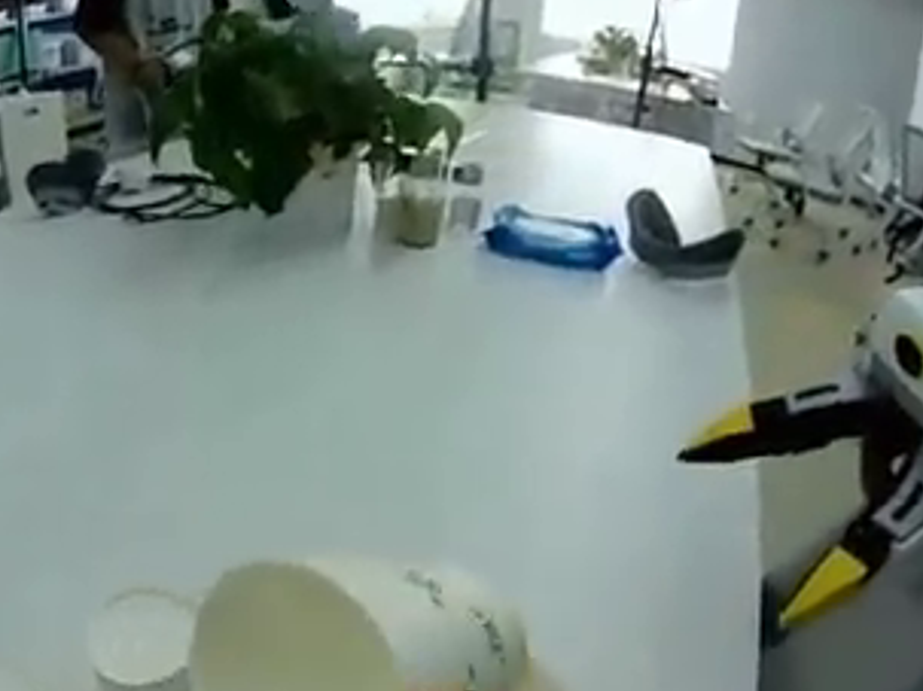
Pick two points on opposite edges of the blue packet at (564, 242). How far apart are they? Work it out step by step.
Actual span ≈ 17.1 cm
Edges: (493, 227), (621, 254)
Span in pixels = √((621 - 493)² + (254 - 227)²) = 131 px
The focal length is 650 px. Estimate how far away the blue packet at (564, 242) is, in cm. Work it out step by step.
Distance from the camera = focal length × actual span / span in pixels = 650 × 17.1 / 131 = 84.8 cm
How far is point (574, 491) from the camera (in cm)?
46.3
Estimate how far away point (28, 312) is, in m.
0.661
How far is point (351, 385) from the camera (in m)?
0.561
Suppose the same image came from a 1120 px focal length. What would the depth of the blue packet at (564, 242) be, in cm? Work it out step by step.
Distance from the camera = focal length × actual span / span in pixels = 1120 × 17.1 / 131 = 146.2 cm
